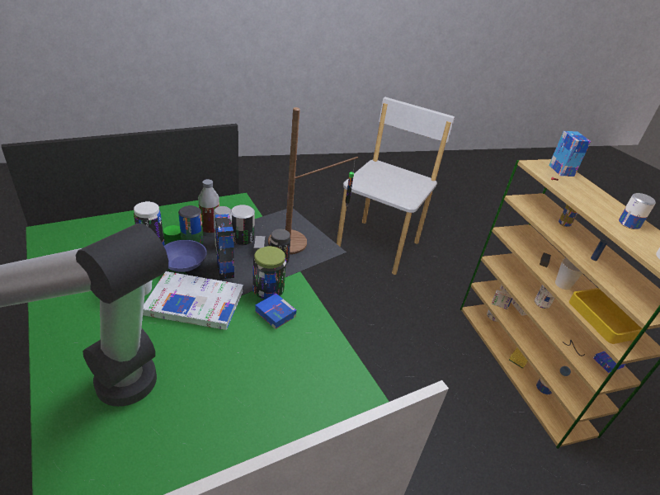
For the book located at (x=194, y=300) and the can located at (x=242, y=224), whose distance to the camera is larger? The can.
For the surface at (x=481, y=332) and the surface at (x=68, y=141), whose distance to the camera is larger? The surface at (x=481, y=332).
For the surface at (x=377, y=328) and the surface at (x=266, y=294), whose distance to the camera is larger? The surface at (x=377, y=328).
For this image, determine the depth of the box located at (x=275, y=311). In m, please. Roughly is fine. 1.2m.
